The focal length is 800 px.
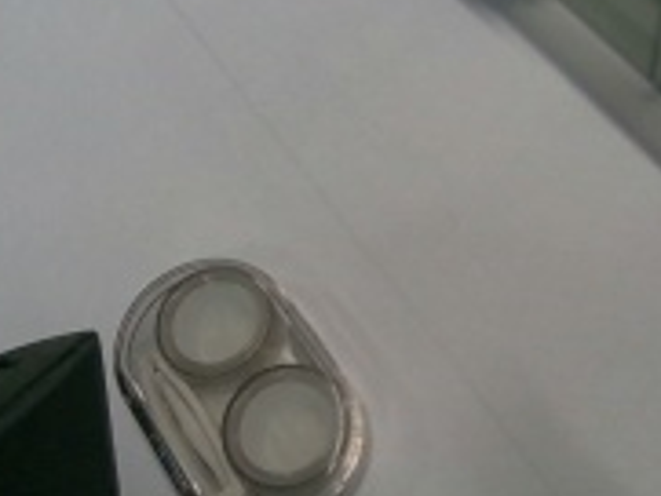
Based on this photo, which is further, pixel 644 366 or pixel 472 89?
pixel 472 89

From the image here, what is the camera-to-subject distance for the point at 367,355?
183 millimetres

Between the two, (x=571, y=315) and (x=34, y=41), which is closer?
(x=571, y=315)

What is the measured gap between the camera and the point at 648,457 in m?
0.157

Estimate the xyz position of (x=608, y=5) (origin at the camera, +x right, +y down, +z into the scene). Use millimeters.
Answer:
(67, -58, 189)

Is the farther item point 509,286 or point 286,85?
point 286,85

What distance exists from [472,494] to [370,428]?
0.027 metres

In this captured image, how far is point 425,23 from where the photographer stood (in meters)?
0.221

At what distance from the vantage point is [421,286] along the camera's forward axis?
0.188 m

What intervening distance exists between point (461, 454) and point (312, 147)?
0.090 metres

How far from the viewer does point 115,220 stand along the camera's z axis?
0.217 metres

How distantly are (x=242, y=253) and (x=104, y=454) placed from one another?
0.382 ft

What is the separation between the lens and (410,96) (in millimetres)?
212

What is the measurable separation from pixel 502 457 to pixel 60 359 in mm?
108

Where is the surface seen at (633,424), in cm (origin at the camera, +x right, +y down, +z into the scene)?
(6.5, 3.8, 16.1)

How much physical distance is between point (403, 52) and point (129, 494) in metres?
0.132

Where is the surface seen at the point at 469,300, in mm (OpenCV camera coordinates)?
(33, 12, 183)

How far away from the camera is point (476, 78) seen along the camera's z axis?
210 mm

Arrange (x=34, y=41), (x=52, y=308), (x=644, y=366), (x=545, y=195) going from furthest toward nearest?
(x=34, y=41) > (x=52, y=308) > (x=545, y=195) > (x=644, y=366)

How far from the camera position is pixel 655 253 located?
176mm

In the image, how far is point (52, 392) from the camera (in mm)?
80

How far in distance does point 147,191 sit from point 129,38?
5.3 centimetres

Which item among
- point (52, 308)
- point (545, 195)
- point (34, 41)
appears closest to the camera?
point (545, 195)
